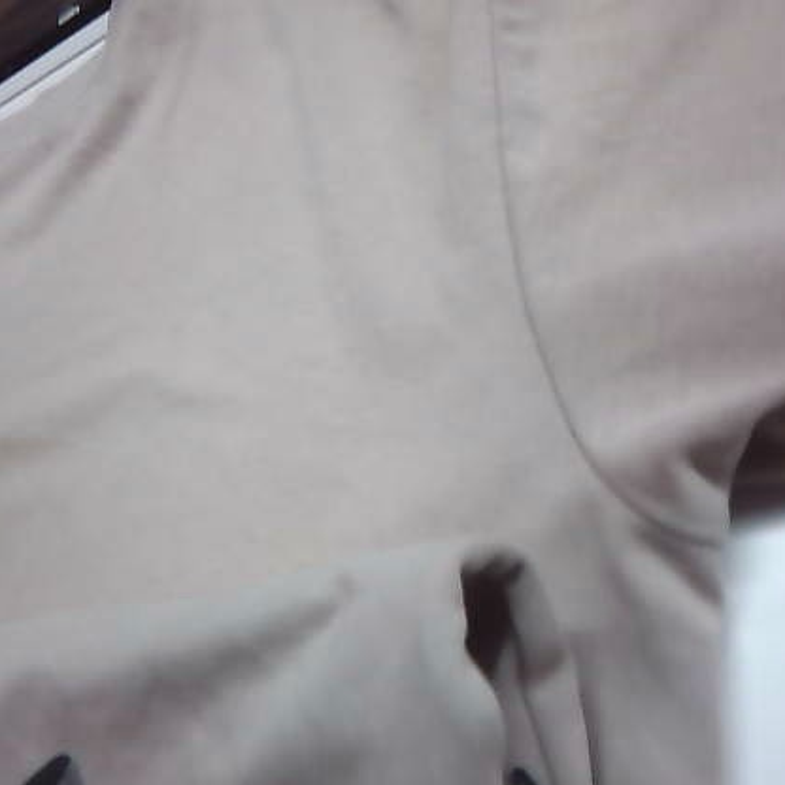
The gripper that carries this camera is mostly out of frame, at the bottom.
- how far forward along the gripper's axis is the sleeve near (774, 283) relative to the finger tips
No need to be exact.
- 11 centimeters
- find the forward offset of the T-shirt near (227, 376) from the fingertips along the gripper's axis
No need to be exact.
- 17 centimeters
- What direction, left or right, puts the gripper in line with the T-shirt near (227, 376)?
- left
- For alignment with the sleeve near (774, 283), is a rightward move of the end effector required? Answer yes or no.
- yes
